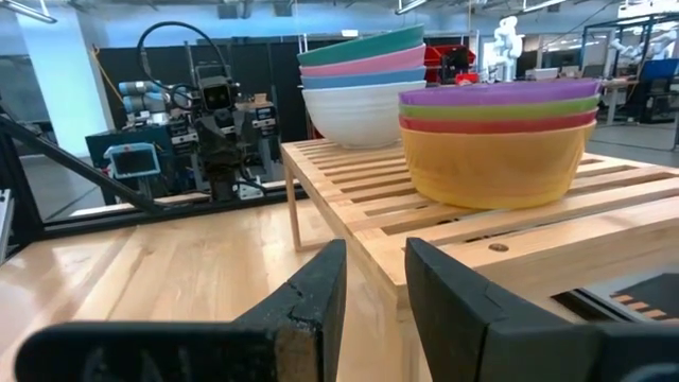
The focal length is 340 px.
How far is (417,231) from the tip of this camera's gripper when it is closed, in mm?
80

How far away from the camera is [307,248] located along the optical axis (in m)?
0.54

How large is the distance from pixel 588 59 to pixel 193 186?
19.802 ft

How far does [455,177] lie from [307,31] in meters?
5.34

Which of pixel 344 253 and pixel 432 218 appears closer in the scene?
pixel 344 253

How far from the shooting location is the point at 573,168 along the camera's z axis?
19.8 cm

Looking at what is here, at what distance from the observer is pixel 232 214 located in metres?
0.72

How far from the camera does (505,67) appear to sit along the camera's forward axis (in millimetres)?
3196

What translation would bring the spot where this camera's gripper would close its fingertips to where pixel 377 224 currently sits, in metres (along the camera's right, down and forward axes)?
(0.010, 0.000, 0.088)

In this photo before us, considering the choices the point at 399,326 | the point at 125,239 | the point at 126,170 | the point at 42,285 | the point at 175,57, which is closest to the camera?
the point at 399,326

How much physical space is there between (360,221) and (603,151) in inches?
200.58

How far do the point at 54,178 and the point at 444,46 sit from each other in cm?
572.0

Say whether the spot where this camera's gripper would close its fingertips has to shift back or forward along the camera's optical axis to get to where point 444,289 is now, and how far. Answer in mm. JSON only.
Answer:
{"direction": "back", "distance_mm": 35}

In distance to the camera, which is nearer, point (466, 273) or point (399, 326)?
point (466, 273)

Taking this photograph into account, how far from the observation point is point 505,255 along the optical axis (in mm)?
152

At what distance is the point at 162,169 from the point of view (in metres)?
2.62

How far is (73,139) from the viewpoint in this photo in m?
4.76

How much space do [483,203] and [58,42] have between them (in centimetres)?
612.6

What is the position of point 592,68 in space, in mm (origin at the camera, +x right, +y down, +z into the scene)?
(3967, -1958, 5357)

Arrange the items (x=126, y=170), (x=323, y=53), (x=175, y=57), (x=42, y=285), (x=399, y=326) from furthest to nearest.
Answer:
(x=175, y=57) → (x=126, y=170) → (x=42, y=285) → (x=323, y=53) → (x=399, y=326)

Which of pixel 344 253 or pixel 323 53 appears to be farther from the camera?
pixel 323 53

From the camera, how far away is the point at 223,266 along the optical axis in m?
0.51

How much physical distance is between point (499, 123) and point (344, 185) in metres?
0.13

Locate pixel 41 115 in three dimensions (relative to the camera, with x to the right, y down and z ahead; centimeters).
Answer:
(-407.7, -106.1, 464.6)

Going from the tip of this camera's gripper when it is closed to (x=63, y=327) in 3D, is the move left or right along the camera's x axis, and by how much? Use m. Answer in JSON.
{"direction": "left", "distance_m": 0.039}

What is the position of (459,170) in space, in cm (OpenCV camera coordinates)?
(7.0, -1.3, 20.1)

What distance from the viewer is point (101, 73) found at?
162.86 inches
